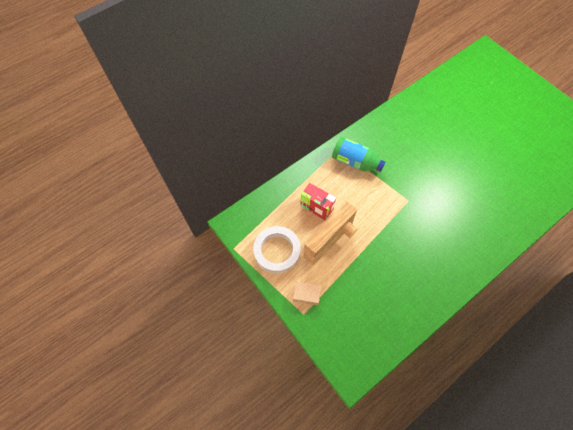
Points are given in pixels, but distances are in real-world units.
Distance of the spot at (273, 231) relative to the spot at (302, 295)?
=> Approximately 17 cm.
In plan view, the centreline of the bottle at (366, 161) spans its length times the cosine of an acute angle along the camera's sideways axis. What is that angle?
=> Approximately 28 degrees.
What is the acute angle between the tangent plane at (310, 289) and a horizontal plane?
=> Approximately 0 degrees.
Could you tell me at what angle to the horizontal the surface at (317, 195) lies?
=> Approximately 0 degrees.
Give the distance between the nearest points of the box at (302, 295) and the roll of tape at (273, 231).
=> Approximately 4 cm.
